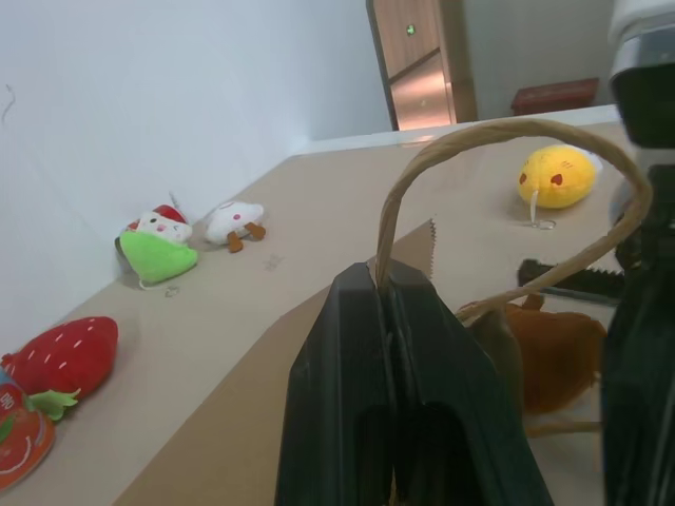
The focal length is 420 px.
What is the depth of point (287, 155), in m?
0.877
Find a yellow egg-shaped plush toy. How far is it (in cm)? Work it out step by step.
Position in the image: (559, 174)
Opposite edges: (525, 163), (589, 191)
Apparent span = sqrt((589 - 525)^2 + (191 - 163)^2) = 70 px
Physical span: about 6.6 cm
Distance = focal length * physical span / apparent span = 420 * 6.6 / 70 = 39.6 cm
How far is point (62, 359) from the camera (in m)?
0.348
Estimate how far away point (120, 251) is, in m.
0.571
